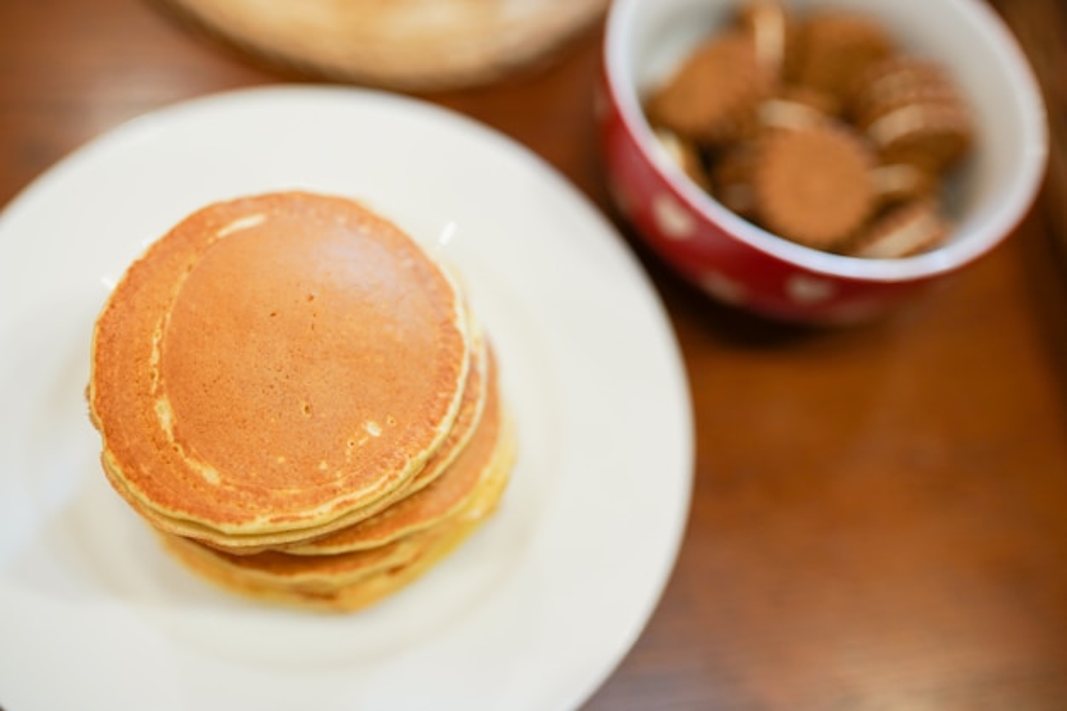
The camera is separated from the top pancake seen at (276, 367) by 42.4 centimetres.
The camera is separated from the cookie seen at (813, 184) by 51.5 centimetres.
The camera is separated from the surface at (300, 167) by 51.8 centimetres.
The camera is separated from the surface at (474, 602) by 47.6 centimetres.
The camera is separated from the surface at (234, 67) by 55.4 centimetres.
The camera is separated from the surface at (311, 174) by 51.8 centimetres.
